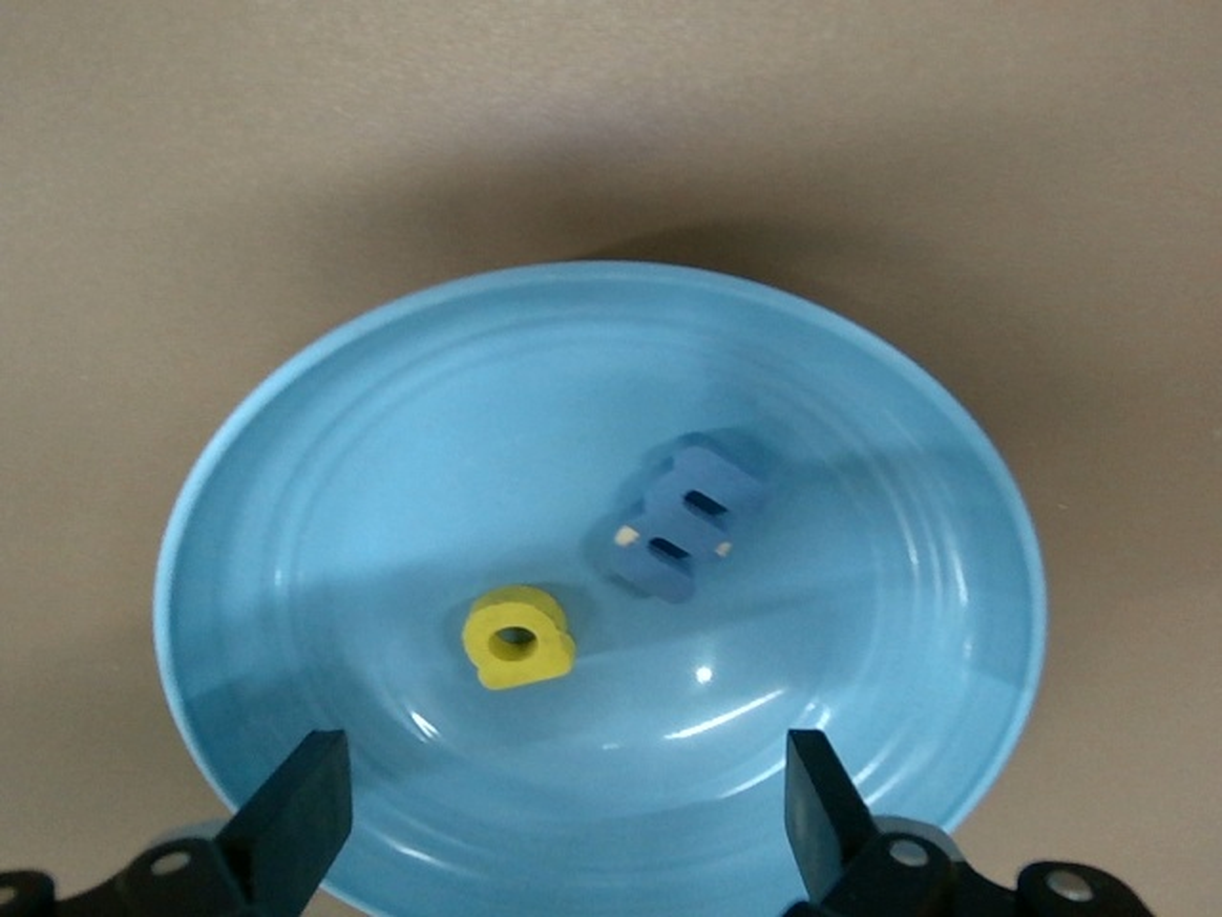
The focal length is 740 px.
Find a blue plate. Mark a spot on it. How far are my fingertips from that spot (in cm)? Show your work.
Where the fingertips would meet: pixel (570, 746), depth ≈ 16.4 cm
Blue plate: pixel (455, 447), depth ≈ 16.4 cm
Ahead = object depth - fingertip depth = 16.4 - 16.4 = 0.0 cm
Right of the fingertips ≈ -2.5 cm
Down from the fingertips ≈ -6.6 cm
Straight-line distance = sqrt(ahead^2 + right^2 + down^2) = sqrt(0.0^2 + (-2.5)^2 + (-6.6)^2) = 7.1 cm
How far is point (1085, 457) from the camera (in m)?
0.174
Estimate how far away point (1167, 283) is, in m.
0.157
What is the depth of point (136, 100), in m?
0.141
